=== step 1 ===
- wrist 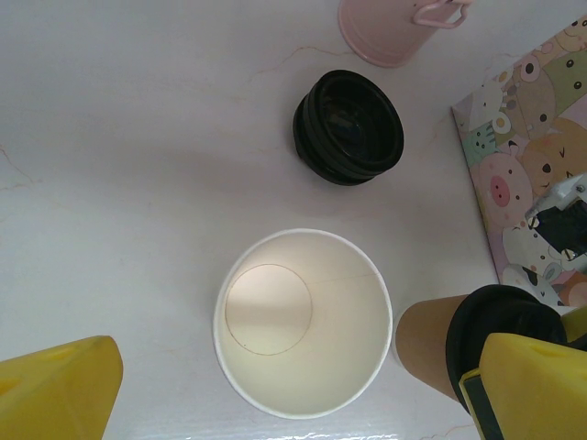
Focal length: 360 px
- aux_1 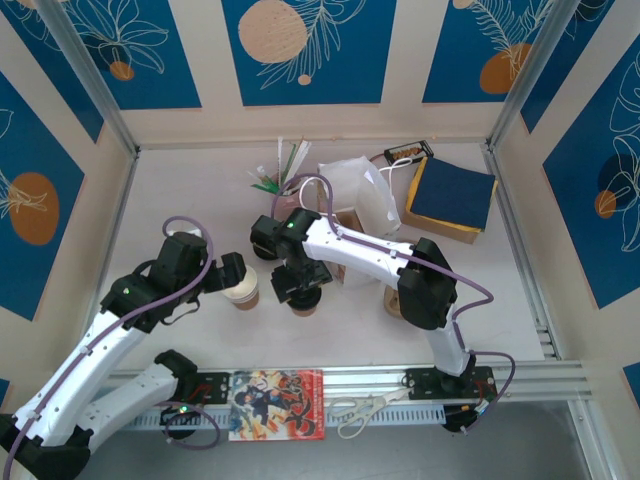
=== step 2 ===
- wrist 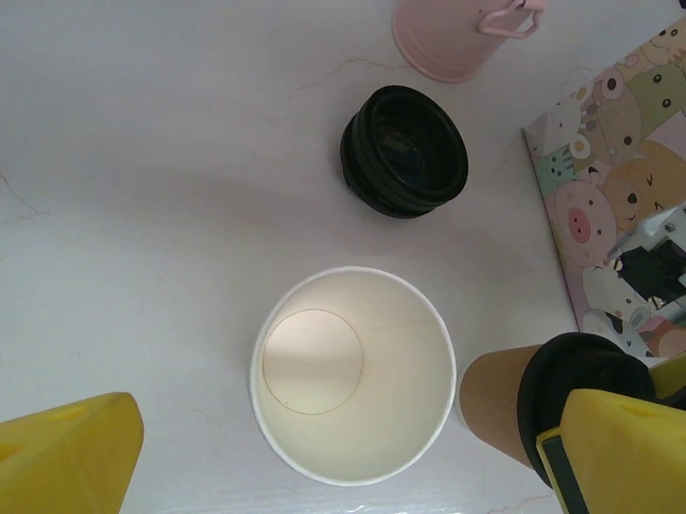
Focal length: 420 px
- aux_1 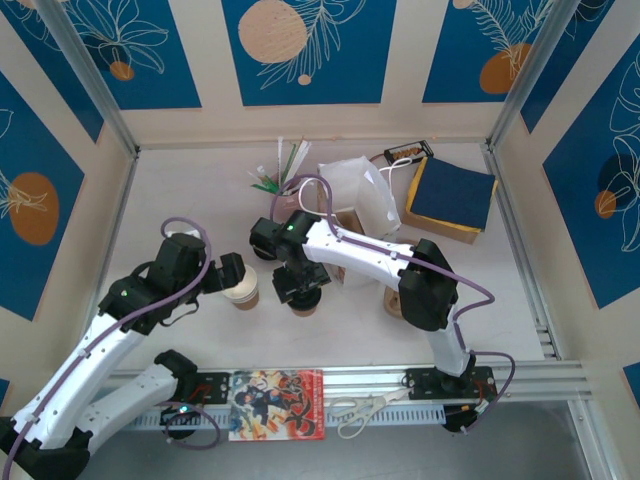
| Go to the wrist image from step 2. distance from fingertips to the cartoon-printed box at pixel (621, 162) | 28.9 cm. |
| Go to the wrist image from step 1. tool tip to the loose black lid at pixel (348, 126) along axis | 23.4 cm. |
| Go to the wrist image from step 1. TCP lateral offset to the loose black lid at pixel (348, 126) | Right: 4.2 cm. |
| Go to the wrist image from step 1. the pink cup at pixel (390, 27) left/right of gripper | Right. |
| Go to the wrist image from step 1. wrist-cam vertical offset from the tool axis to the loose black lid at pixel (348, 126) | Up: 1.2 cm. |
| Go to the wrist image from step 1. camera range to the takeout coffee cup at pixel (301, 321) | 25.6 cm. |
